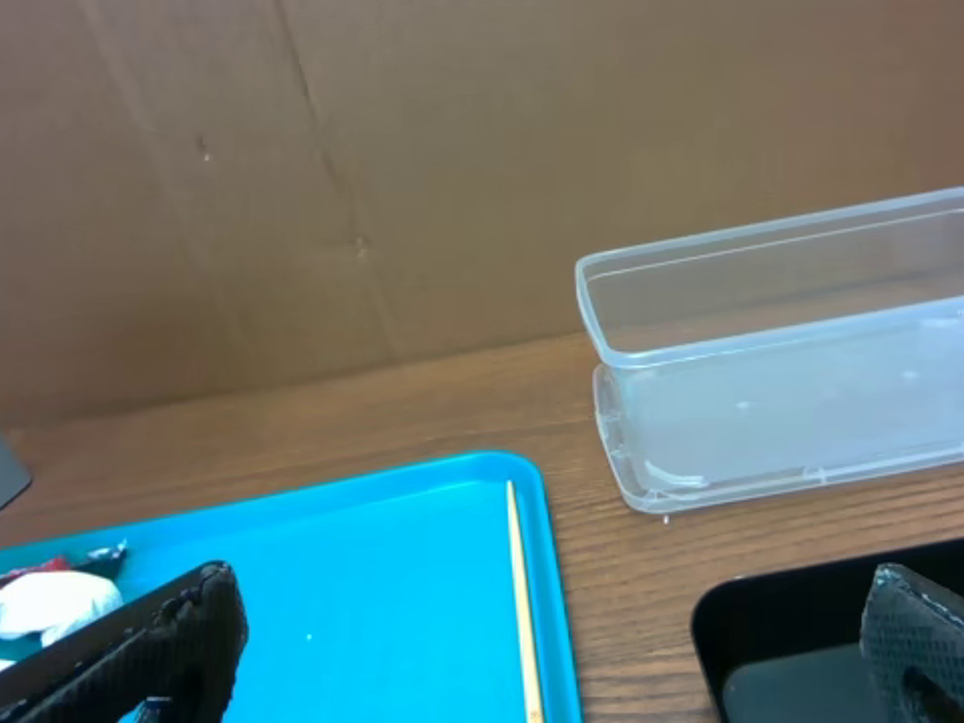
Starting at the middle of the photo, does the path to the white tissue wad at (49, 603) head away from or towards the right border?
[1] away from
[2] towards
1
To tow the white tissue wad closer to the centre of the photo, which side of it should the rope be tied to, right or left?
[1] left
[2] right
2
